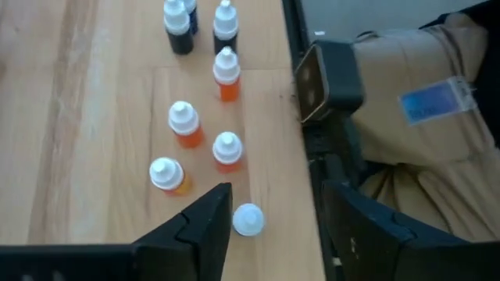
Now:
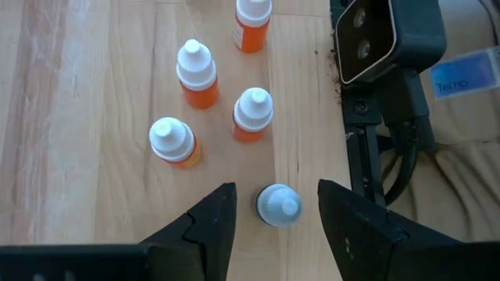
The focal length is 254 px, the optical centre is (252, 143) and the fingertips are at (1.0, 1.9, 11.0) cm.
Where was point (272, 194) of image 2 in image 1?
[243, 212]
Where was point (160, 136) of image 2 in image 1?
[157, 172]
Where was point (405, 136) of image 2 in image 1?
[347, 161]
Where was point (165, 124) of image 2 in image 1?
[160, 163]
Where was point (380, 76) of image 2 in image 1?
[324, 116]
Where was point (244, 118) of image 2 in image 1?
[220, 155]
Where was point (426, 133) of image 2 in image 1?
[356, 160]
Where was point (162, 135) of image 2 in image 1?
[158, 170]
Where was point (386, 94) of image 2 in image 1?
[330, 129]
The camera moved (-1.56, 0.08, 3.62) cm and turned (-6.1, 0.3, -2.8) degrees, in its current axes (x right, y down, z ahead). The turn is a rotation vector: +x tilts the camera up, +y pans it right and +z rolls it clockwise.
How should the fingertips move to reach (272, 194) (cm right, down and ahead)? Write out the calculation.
In image 1: (243, 212)
Lens distortion: small
With the camera's turn undone = (243, 212) rotated by (6.1, -0.3, 2.8) degrees = (239, 183)
Parallax in x = 239 − 272 = -33 px
Pixels from centre = 239 − 252 = -13 px
Depth = (focal length × move right − pixels from centre × move ahead) ÷ parallax = (254 × (-1.56) − (-13) × 3.62) ÷ (-33) = (-396.24 − (-47.06)) ÷ (-33) = -349.18 ÷ (-33) = 10.6 cm
Right of the camera = (x − centre x) × depth ÷ focal length = (272 − 252) × 10.6 ÷ 254 = 0.8 cm
Down from the camera = (y − centre y) × depth ÷ focal length = (194 − 143) × 10.6 ÷ 254 = 2.1 cm
From the fingertips = (right, down, depth) − fingertips = (0.8, 2.1, 10.6) − (1.0, 1.9, 11.0) = (-0.2, 0.2, -0.4) cm
Between the fingers? yes
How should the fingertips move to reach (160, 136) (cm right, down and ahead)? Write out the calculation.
In image 1: (157, 172)
Lens distortion: small
With the camera's turn undone = (157, 172) rotated by (6.1, -0.3, 2.8) degrees = (155, 140)
Parallax in x = 155 − 160 = -5 px, too small to triangulate
Depth ≈ 9.1 cm
Right of the camera = (x − centre x) × depth ÷ focal length = (160 − 252) × 9.1 ÷ 254 = -3.3 cm
Down from the camera = (y − centre y) × depth ÷ focal length = (136 − 143) × 9.1 ÷ 254 = -0.3 cm
From the fingertips = (right, down, depth) − fingertips = (-3.3, -0.3, 9.1) − (1.0, 1.9, 11.0) = (-4.3, -2.2, -1.9) cm
Between the fingers? no
